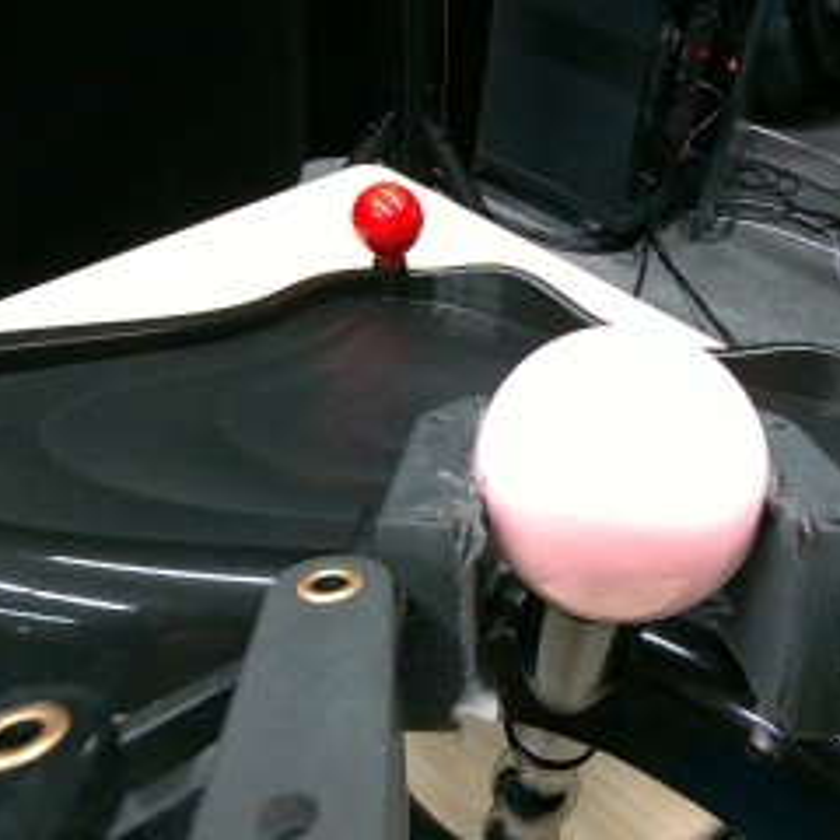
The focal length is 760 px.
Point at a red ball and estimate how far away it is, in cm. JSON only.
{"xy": [386, 222], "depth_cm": 32.2}
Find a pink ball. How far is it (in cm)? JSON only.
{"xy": [621, 470], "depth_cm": 8.3}
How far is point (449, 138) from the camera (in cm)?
159.0
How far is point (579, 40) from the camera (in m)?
1.51
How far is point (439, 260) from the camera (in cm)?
55.9
